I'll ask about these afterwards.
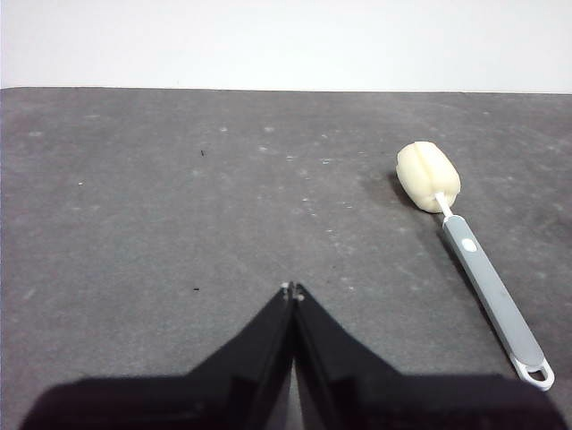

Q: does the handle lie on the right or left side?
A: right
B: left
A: A
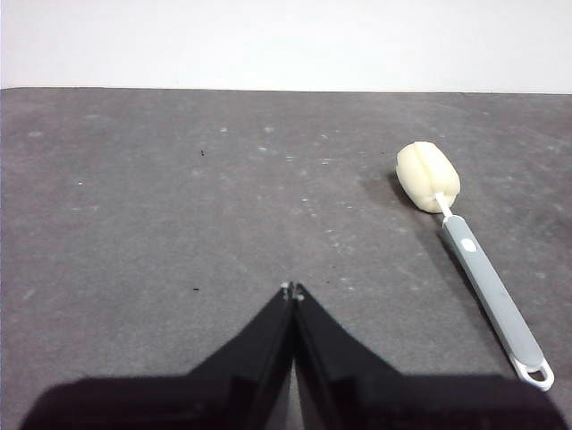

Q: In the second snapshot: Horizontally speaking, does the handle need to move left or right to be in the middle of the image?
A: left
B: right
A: A
